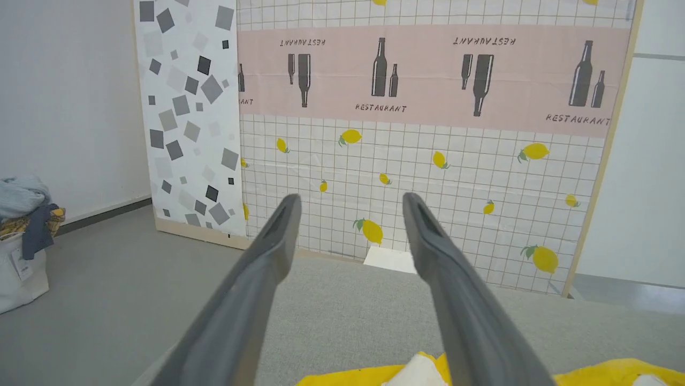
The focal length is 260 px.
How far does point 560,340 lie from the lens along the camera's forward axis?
32.5 centimetres

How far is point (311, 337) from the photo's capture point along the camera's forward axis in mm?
335

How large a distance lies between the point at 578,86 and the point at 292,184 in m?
0.97

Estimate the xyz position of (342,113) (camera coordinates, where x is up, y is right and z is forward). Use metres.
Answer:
(0.248, 0.009, 0.933)

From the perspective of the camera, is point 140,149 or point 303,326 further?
point 140,149

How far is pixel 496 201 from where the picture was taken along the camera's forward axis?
0.86 m

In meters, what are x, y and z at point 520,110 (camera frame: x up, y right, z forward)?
(0.221, 0.544, 0.781)

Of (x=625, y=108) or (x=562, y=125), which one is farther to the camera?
(x=625, y=108)

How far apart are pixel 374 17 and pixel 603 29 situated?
2.107ft

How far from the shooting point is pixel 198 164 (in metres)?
1.16

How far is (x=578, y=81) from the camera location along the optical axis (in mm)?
723

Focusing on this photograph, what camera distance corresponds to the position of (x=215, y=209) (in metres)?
1.20

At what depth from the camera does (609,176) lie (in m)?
0.90

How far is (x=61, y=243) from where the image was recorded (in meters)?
1.19

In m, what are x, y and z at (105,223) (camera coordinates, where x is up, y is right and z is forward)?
(-0.221, -1.279, 1.400)

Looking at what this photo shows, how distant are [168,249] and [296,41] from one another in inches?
41.66

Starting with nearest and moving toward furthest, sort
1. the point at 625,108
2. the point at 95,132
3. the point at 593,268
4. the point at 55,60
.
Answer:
the point at 625,108 → the point at 593,268 → the point at 55,60 → the point at 95,132

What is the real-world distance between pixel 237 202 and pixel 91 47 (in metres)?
1.08

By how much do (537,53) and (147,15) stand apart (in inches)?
56.31

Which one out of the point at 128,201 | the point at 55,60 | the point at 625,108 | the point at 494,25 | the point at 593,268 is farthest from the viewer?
the point at 128,201

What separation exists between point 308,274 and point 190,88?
3.248 ft

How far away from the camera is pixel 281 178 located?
1065 millimetres
